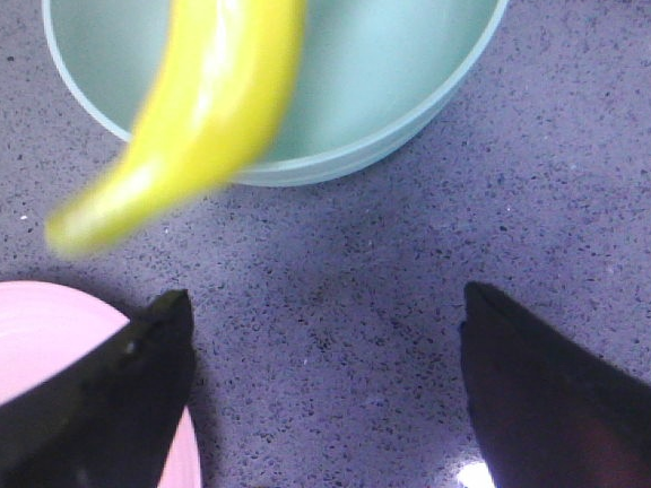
Question: In which direction, right or left, would the banana near <216, 103> travel across the frame if it were taken away from the middle? Answer in JSON.
Answer: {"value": "left"}

Question: Suppose the pink plate near <25, 329> gets bumped leftward in the photo. Does that move it toward the centre? Answer in JSON.
Answer: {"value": "no"}

Question: Hit the banana near <216, 103> sideways toward the farthest side edge of the frame. Which way is that, right or left? Answer in JSON.
Answer: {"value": "right"}

